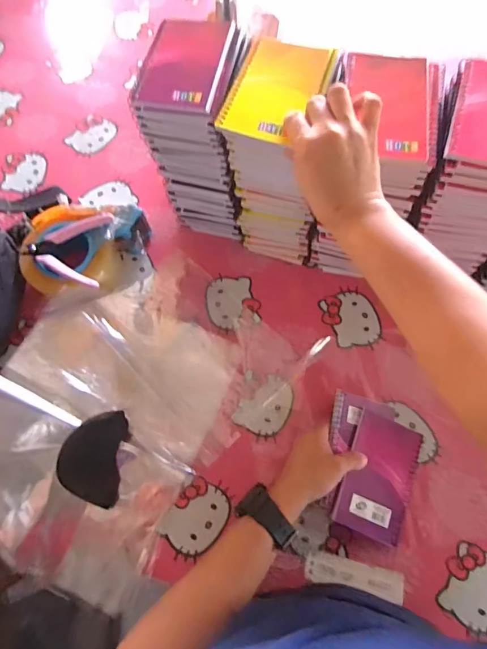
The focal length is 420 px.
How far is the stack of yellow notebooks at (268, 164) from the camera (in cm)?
52.0
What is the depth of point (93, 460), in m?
0.49
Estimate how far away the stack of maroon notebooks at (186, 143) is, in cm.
54.2
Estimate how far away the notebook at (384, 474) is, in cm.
48.6
